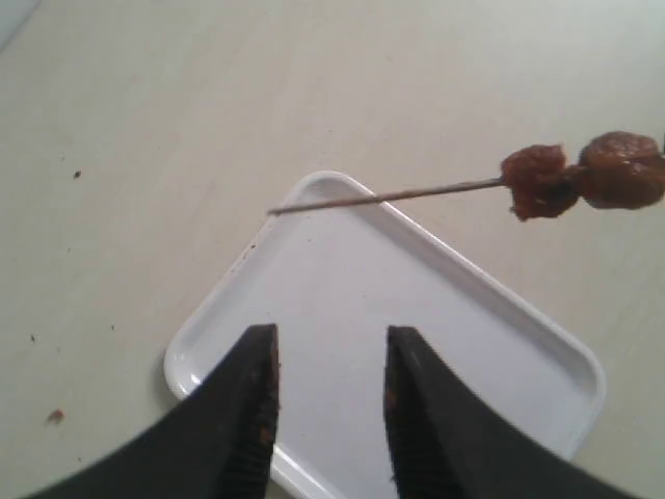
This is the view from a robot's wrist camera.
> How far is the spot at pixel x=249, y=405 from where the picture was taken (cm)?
8.5 cm
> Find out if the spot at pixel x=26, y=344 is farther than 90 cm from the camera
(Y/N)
N
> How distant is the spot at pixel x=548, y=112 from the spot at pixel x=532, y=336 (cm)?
17.4 cm
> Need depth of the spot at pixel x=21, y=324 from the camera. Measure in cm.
35.7 cm
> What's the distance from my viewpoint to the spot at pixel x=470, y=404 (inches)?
3.3 in
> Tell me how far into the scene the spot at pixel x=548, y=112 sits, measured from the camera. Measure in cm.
40.5 cm
